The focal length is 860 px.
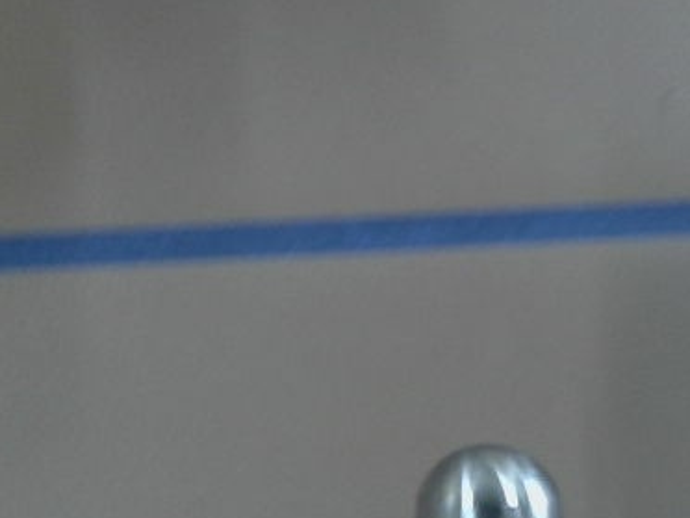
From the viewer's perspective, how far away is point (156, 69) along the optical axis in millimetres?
234

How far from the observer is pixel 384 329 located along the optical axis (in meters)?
0.221

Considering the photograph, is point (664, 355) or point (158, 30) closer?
point (664, 355)

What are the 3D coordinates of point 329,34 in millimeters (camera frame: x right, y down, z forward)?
(-4, -58, 233)

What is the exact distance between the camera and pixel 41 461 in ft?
0.727

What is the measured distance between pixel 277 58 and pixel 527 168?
71 mm

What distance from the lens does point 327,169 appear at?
0.747 feet

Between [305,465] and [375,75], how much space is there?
0.102 meters

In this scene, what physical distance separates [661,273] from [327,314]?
0.087 m

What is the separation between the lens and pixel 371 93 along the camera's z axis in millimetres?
230

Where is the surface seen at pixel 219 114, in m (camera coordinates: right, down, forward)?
(-0.032, -0.037, 0.231)

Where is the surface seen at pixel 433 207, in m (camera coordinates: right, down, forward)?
(0.023, -0.013, 0.224)

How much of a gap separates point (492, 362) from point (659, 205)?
0.060 meters

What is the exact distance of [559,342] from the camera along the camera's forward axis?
0.712ft

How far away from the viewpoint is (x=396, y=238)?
0.735ft

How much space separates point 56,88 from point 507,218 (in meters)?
0.121

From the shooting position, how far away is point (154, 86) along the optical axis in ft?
0.766

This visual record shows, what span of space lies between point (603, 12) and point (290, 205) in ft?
0.319

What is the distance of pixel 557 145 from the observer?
0.224 meters
